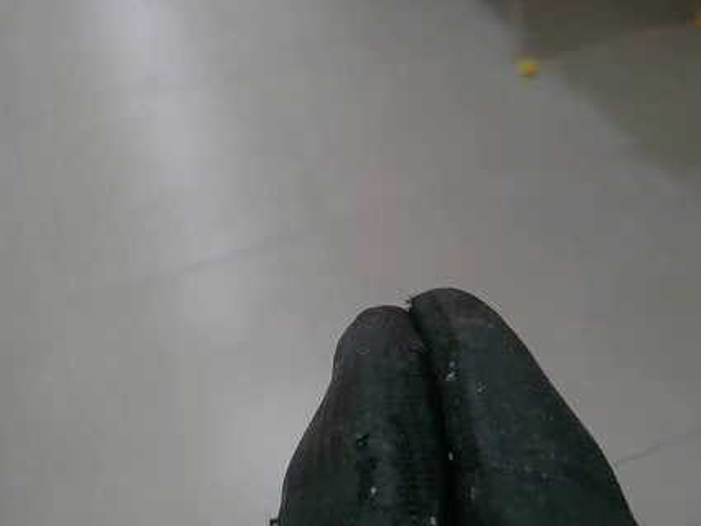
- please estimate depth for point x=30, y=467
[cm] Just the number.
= 89.0
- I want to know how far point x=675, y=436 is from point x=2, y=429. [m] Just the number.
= 0.880
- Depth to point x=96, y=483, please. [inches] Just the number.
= 34.2
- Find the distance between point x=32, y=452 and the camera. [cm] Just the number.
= 90.1
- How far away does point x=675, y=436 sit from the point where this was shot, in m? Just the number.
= 0.832
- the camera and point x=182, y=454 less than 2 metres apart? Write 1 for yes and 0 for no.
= 1
